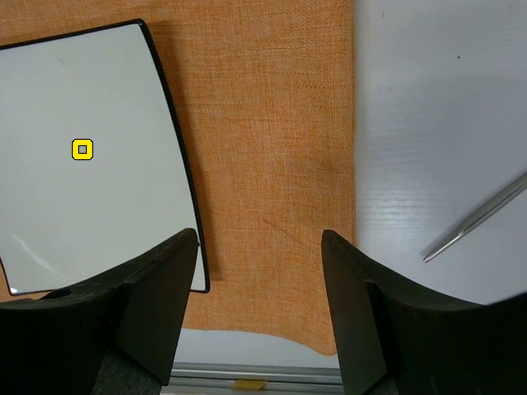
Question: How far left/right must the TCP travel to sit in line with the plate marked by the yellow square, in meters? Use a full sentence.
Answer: For the fingers to line up with the plate marked by the yellow square, the hand should shift 0.151 m to the left.

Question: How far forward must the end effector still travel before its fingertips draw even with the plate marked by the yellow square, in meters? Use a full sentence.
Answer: Measured along the approach axis, the fingertips are short of the plate marked by the yellow square by 0.118 m.

